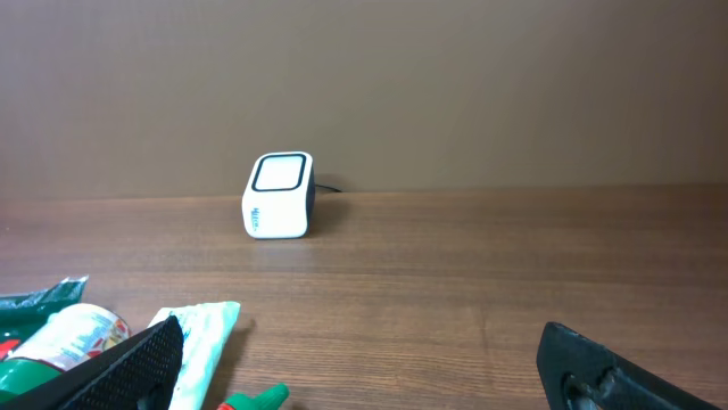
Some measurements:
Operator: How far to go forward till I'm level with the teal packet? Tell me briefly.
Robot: 22 cm forward.
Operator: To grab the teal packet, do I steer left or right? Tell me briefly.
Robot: Easy: left.
